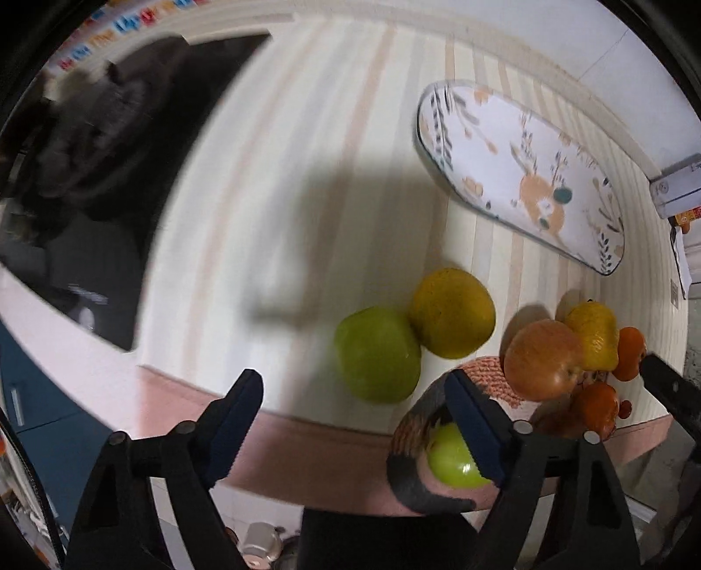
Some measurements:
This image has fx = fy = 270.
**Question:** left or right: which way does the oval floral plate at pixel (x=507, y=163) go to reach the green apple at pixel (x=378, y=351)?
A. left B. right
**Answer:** A. left

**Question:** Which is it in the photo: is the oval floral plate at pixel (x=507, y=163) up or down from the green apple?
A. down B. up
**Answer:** B. up

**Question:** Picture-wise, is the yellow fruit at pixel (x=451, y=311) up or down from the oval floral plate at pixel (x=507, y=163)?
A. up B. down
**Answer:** B. down

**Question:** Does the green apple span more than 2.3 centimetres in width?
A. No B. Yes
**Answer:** B. Yes

